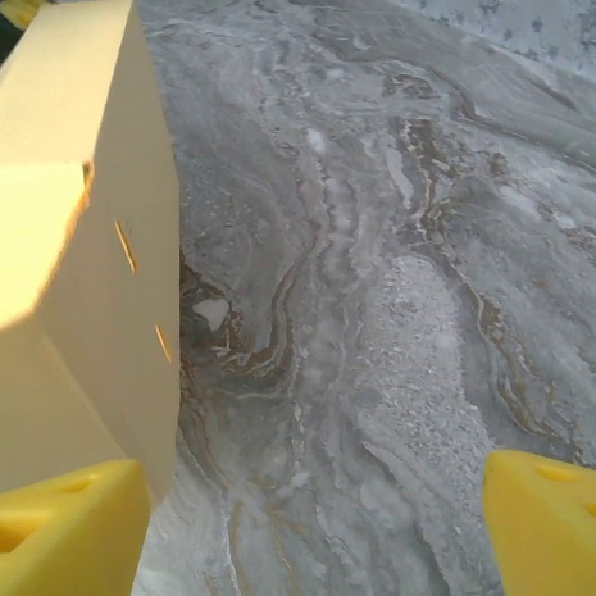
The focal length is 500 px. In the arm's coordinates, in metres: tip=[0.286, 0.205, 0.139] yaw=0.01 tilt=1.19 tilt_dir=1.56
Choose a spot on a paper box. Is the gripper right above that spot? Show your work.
Paper box: at (37, 304)
Where the gripper would land: below the picture
Offset right in the picture ~ -0.055 m
Offset up in the picture ~ 0.028 m
Picture right, in the arm's axes = (cos(yaw), sin(yaw)) = (cos(0.01), sin(0.01)) = (1.000, 0.010)
Picture up, in the arm's axes = (-sin(yaw), cos(yaw)) = (-0.010, 1.000)
Move = offset right * picture right + offset up * picture up = -0.055 * (1.000, 0.010) + 0.028 * (-0.010, 1.000) = (-0.055, 0.027) m
New position = tip + move = (0.286, 0.205) + (-0.055, 0.027) = (0.231, 0.232) m
Length of the move = sqrt((-0.055)**2 + 0.027**2) = 0.061 m
Lined up (within 0.02 m)? 0.061 >= 0.02, so no
